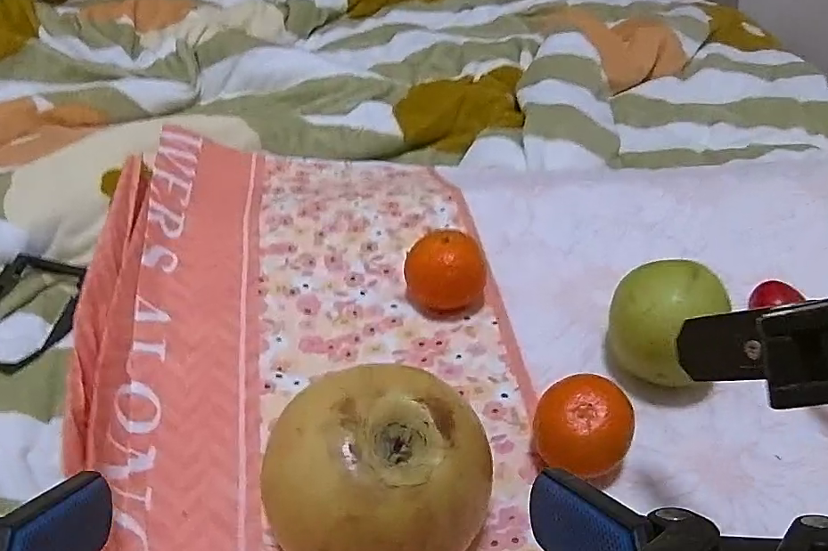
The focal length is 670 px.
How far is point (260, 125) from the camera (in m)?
0.709
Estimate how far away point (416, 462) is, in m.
0.178
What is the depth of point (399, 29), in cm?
91.4
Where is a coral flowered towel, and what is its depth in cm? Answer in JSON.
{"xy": [239, 278], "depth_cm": 31.3}
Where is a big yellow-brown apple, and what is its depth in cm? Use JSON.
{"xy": [377, 466], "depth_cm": 17.6}
